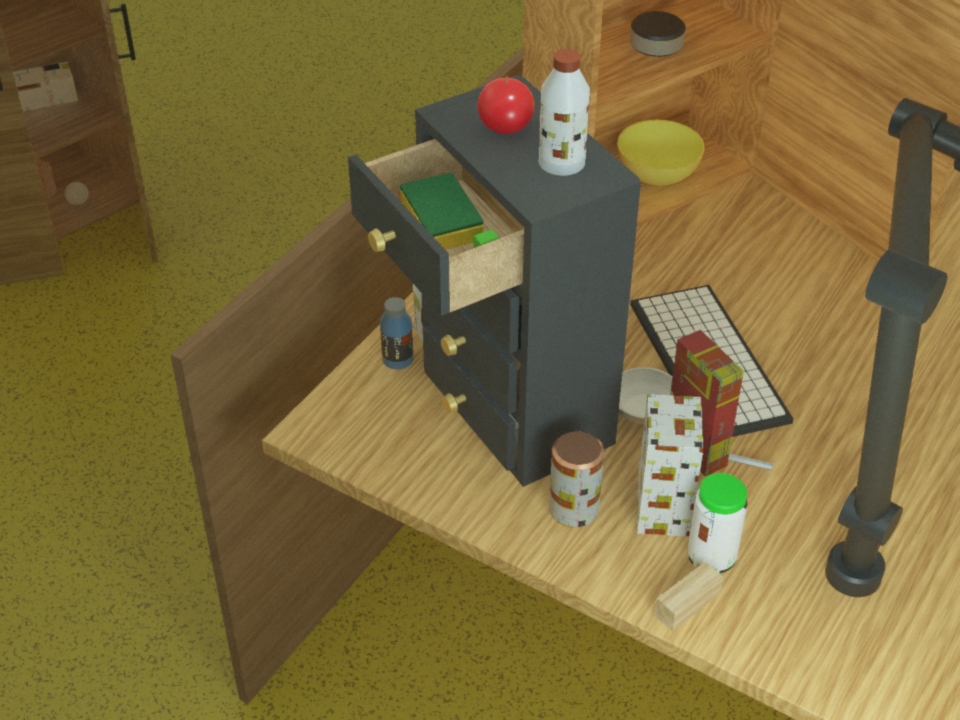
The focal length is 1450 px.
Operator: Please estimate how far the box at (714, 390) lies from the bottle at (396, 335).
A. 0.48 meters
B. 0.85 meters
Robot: A
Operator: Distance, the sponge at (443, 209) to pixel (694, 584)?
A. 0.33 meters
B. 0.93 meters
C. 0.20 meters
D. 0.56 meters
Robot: D
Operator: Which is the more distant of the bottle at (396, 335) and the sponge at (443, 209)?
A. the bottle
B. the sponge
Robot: A
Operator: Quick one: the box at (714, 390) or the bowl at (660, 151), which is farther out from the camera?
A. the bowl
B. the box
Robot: A
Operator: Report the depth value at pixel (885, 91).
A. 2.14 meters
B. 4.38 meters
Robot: A
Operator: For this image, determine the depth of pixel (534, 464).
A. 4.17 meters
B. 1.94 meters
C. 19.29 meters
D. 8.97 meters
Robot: B
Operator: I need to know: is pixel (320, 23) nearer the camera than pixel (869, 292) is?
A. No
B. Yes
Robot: A
